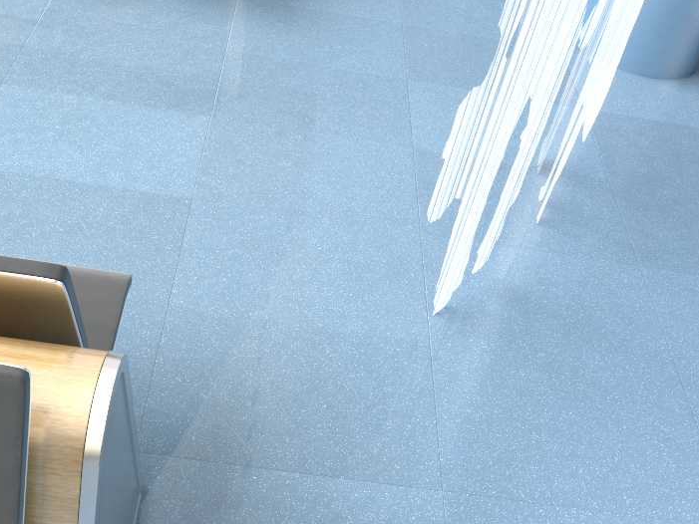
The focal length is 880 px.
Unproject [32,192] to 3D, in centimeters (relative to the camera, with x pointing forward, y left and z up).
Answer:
(266, 97, 21)

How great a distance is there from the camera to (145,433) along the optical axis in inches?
81.9

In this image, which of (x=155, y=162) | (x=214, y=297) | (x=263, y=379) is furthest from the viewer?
(x=155, y=162)

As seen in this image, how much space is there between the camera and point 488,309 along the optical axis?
104 inches

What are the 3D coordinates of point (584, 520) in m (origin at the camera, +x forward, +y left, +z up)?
(2.14, -0.57, -0.62)

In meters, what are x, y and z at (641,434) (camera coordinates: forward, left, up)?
(2.39, -0.78, -0.46)

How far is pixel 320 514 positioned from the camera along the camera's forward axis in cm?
201

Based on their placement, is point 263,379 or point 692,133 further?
point 692,133

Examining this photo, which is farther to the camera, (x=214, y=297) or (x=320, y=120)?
(x=320, y=120)

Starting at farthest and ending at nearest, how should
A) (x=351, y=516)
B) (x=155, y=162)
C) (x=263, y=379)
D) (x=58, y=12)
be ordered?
(x=58, y=12) > (x=155, y=162) > (x=263, y=379) > (x=351, y=516)

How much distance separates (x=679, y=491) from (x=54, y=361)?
5.57 ft

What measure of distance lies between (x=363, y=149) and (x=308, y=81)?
0.47 m

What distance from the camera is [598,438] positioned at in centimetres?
235

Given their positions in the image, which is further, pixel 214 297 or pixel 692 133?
pixel 692 133

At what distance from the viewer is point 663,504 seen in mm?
2227

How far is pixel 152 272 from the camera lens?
8.20 ft

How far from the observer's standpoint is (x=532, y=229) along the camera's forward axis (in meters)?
3.00

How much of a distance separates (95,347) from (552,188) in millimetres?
1707

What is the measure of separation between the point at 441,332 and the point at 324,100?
1.22 metres

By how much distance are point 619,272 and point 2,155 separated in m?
2.01

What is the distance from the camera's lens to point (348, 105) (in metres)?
3.38

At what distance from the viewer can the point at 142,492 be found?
196cm

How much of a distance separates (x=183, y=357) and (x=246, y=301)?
0.92 feet
